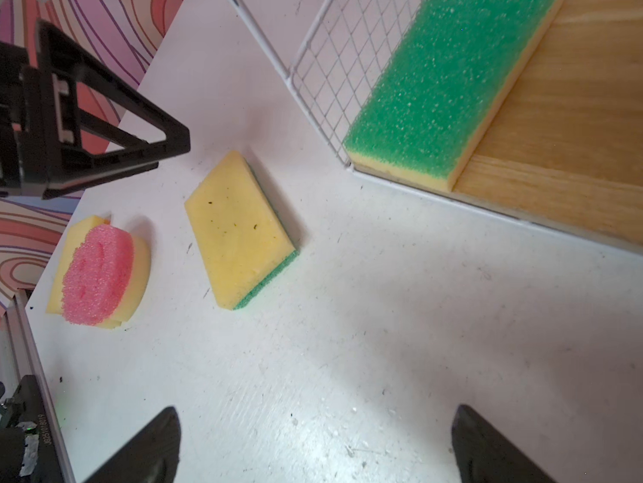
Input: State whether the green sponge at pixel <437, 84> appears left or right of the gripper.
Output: Right
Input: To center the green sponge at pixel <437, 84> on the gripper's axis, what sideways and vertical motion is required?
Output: Right by 6.7 centimetres, then up by 9.6 centimetres
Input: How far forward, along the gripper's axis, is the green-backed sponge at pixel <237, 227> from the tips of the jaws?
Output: 15.5 centimetres
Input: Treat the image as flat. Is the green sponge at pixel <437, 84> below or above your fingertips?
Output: Above
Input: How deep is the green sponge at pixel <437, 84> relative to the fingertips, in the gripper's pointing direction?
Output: 12.0 centimetres
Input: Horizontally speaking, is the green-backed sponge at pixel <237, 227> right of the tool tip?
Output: No
